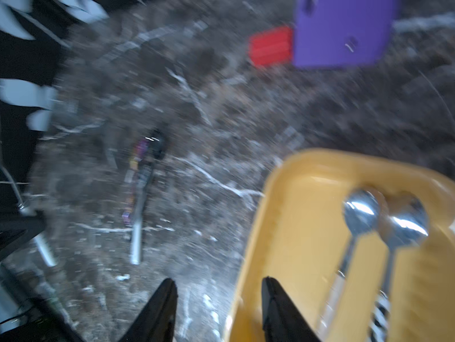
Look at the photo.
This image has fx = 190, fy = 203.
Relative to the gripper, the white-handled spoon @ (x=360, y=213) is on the right.
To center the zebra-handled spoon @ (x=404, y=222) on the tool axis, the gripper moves 18.9 cm to the right and 3.8 cm down.
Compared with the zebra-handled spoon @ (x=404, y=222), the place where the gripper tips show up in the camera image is lower.
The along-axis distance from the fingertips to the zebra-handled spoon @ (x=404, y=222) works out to 9.3 cm.
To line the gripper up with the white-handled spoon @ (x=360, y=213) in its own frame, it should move 15.6 cm to the right and 4.0 cm down.
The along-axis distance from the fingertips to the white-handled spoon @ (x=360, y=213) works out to 10.9 cm.
